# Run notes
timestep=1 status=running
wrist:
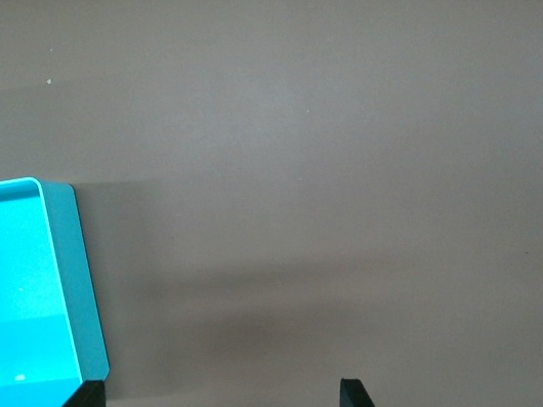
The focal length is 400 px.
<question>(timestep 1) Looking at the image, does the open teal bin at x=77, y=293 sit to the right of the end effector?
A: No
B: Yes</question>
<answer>A</answer>
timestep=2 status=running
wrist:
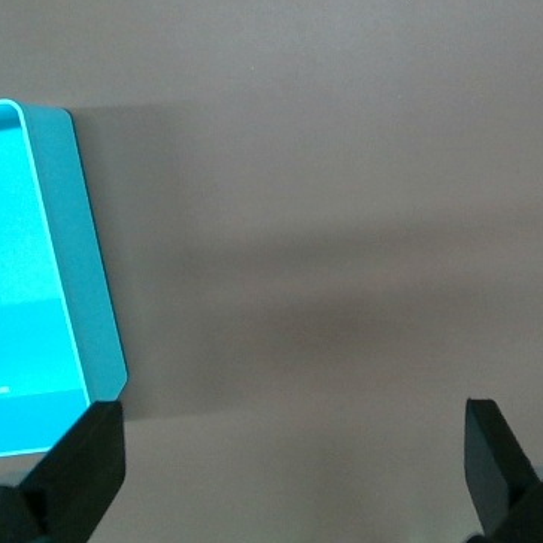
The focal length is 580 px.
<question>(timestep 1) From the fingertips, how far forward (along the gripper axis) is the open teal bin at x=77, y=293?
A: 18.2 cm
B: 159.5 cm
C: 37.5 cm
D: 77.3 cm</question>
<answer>C</answer>
